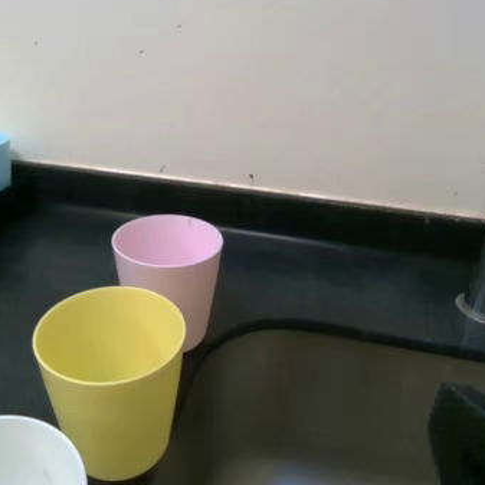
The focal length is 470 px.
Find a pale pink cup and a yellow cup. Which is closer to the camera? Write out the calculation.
Pale pink cup: at (167, 246), depth: about 35.4 cm
Yellow cup: at (110, 334), depth: about 27.2 cm
Compare the depths: 27.2 < 35.4
Closer to the camera: yellow cup
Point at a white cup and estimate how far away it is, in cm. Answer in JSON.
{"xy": [20, 454], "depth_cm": 23.4}
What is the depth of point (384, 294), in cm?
41.2
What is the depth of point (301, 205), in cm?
48.4
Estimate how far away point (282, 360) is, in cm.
34.6
